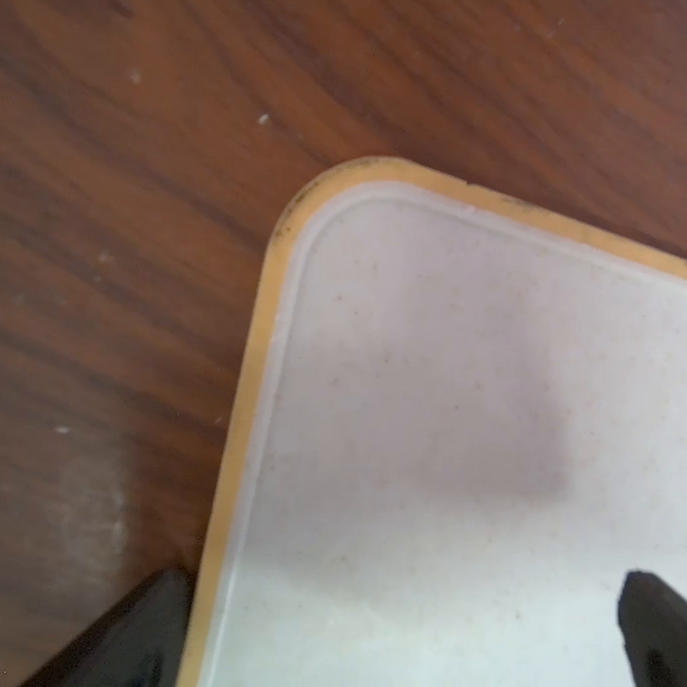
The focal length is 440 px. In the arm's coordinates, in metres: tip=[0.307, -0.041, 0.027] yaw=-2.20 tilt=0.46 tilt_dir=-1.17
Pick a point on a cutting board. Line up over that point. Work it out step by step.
Cutting board: pixel (529, 408)
Spot straight below the gripper: (390, 541)
Gap right in the picture ≈ 0.035 m
Gap up in the picture ≈ 0.028 m
Picture right, in the arm's axes = (cos(yaw), sin(yaw)) = (cos(-2.20), sin(-2.20)) = (-0.589, -0.808)
Picture up, in the arm's axes = (-sin(yaw), cos(yaw)) = (0.808, -0.589)
Move = gap right × picture right + gap up × picture up = 0.035 × (-0.589, -0.808) + 0.028 × (0.808, -0.589) = (0.002, -0.045) m
Goal = tip + move = (0.307, -0.041) + (0.002, -0.045) = (0.309, -0.086) m
Distance to move = √(0.002² + (-0.045)²) = 0.045 m
Lined up before moving (within 0.02 m)? 0.045 ≥ 0.02, so no
